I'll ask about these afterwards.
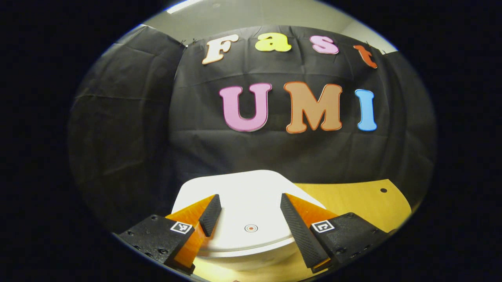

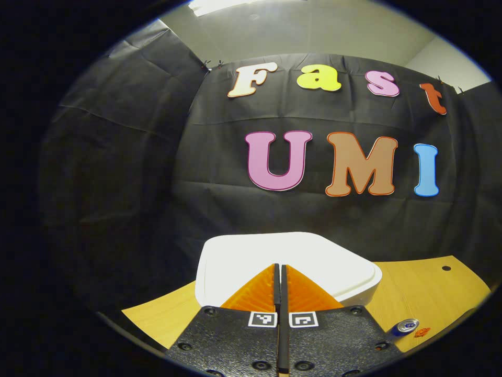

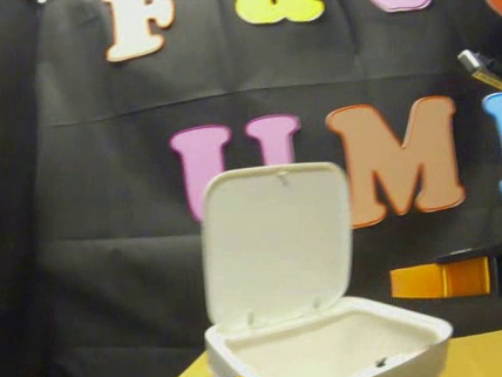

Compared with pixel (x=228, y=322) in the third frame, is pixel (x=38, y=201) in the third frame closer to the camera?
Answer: no
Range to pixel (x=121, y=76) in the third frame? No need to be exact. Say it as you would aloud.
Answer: thirty-six inches
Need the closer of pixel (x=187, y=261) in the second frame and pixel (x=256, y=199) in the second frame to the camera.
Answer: pixel (x=256, y=199) in the second frame
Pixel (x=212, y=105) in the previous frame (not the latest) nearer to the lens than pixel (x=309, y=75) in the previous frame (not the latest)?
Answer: no
